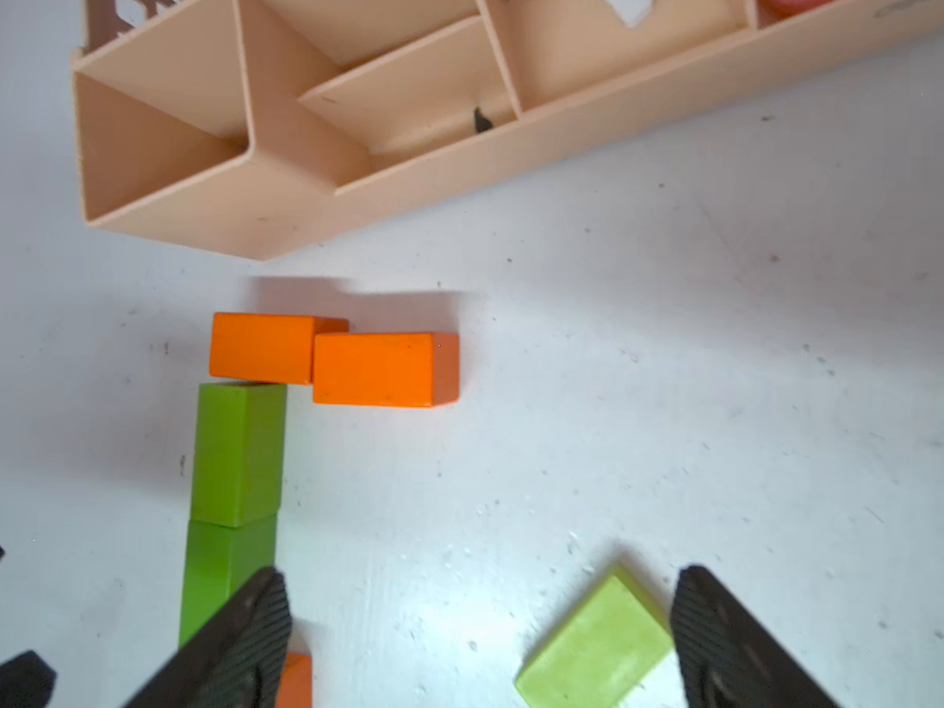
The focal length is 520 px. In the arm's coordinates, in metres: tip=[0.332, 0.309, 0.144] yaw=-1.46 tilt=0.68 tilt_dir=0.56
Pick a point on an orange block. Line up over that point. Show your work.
Orange block: pixel (368, 368)
Going straight down, the gripper lands at: (597, 474)
Error right in the image: about -0.091 m
Error up in the image: about 0.040 m
Image right, in the arm's axes = (cos(yaw), sin(yaw)) = (cos(-1.46), sin(-1.46)) = (0.111, -0.994)
Image up, in the arm's axes = (-sin(yaw), cos(yaw)) = (0.994, 0.111)
Move = error right * image right + error up * image up = -0.091 * (0.111, -0.994) + 0.040 * (0.994, 0.111) = (0.030, 0.095) m
Target = tip + move = (0.332, 0.309) + (0.030, 0.095) = (0.362, 0.404) m
Distance to move = sqrt(0.030^2 + 0.095^2) = 0.100 m
Lined up before moving (within 0.02 m)? 0.100 >= 0.02, so no
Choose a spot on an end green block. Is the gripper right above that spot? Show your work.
End green block: pixel (229, 553)
Going straight down, the gripper lands at: (597, 474)
Error right in the image: about -0.164 m
Error up in the image: about -0.039 m
Image right, in the arm's axes = (cos(yaw), sin(yaw)) = (cos(-1.46), sin(-1.46)) = (0.111, -0.994)
Image up, in the arm's axes = (-sin(yaw), cos(yaw)) = (0.994, 0.111)
Move = error right * image right + error up * image up = -0.164 * (0.111, -0.994) + (-0.039) * (0.994, 0.111) = (-0.057, 0.159) m
Target = tip + move = (0.332, 0.309) + (-0.057, 0.159) = (0.275, 0.468) m
Distance to move = sqrt((-0.057)^2 + 0.159^2) = 0.169 m
Lined up (within 0.02 m)? 0.169 >= 0.02, so no
